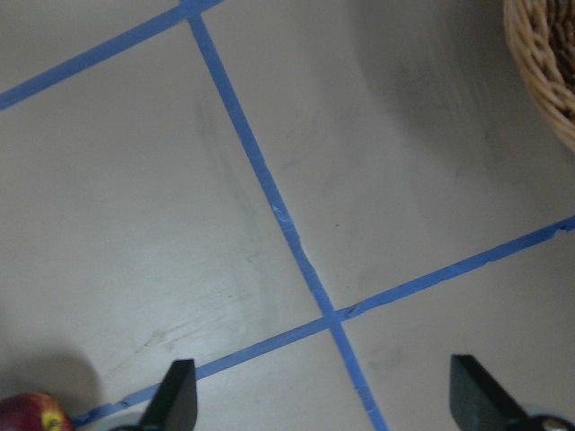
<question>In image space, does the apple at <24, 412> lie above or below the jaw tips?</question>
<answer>Below.</answer>
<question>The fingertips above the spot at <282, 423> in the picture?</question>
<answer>Yes.</answer>
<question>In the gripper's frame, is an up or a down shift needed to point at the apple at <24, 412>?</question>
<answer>Down.</answer>
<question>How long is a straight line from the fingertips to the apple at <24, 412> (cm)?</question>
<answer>~25.8 cm.</answer>
